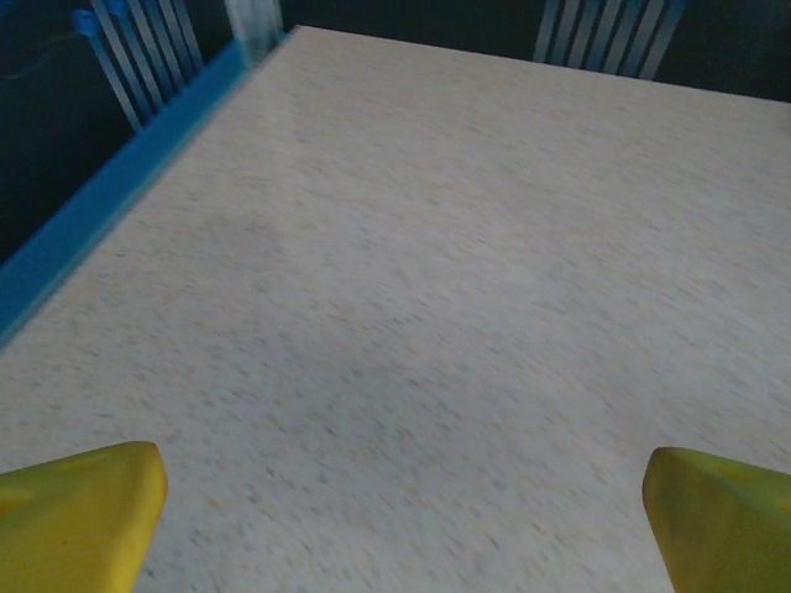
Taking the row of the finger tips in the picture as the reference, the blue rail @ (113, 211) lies above it.
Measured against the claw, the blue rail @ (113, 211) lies left.
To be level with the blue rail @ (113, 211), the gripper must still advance 30.7 cm.
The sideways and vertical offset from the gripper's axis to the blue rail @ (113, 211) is 23.8 cm left and 4.3 cm down.
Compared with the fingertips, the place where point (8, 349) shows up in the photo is higher.
